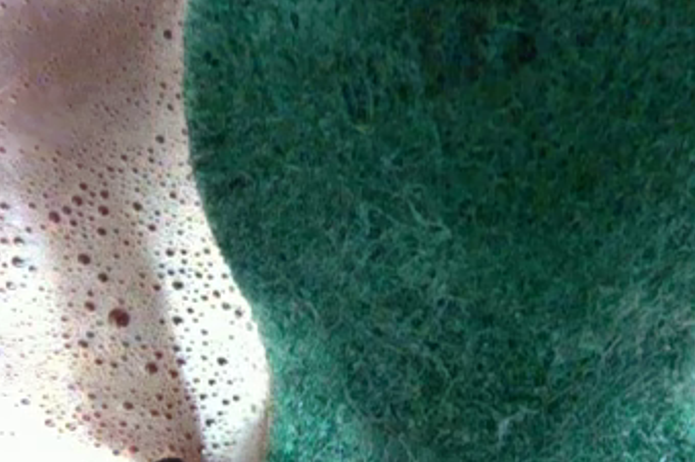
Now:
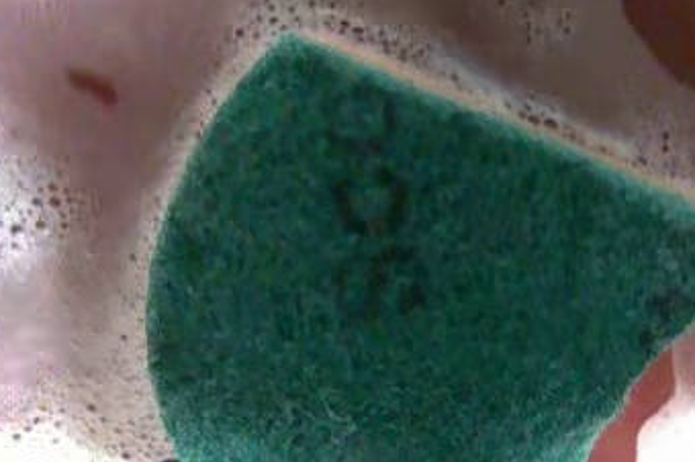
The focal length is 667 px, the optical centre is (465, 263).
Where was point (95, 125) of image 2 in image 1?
out of view
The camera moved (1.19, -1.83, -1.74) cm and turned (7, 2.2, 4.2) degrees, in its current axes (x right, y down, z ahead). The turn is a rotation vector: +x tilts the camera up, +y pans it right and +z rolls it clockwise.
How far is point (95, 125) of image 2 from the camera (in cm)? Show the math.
In image 1: out of view, so can't triangulate
Depth ~ 8.8 cm
